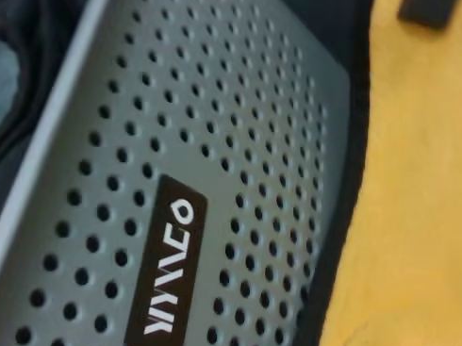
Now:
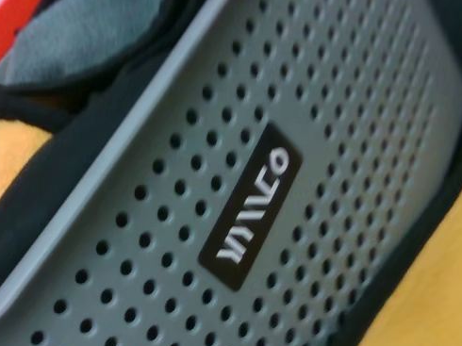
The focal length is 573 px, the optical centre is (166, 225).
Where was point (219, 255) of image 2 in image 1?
[147, 331]
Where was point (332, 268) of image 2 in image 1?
[271, 298]
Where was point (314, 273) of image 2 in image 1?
[255, 311]
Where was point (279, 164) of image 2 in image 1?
[184, 215]
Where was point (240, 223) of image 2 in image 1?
[160, 290]
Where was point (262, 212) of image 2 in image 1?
[180, 270]
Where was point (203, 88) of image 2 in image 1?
[78, 163]
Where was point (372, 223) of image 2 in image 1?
[298, 239]
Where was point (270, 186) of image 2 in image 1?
[180, 240]
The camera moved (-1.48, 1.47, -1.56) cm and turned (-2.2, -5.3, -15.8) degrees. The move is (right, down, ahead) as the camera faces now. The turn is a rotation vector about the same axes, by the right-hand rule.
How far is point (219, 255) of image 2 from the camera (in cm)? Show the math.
Same point in image 1: (147, 331)
Lens distortion: small
Corrected for the turn = (147, 331) rotated by (2.2, 5.3, 15.8) degrees = (174, 307)
Disparity in y = 307 - 255 = 52 px
Pixels from centre = 307 - 225 = 82 px
Depth = (focal length * move down - pixels from centre * move ahead) / disparity = (573 * 1.47 - 82 * (-1.56)) / 52 = (842.31 - (-127.92)) / 52 = 970.23 / 52 = 18.7 cm
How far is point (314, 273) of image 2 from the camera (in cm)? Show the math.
Same point in image 1: (255, 311)
Lens distortion: small
Corrected for the turn = (255, 311) rotated by (2.2, 5.3, 15.8) degrees = (285, 319)
Disparity in y = 319 - 273 = 46 px
Pixels from centre = 319 - 225 = 94 px
Depth = (focal length * move down - pixels from centre * move ahead) / disparity = (573 * 1.47 - 94 * (-1.56)) / 46 = (842.31 - (-146.64)) / 46 = 988.95 / 46 = 21.5 cm
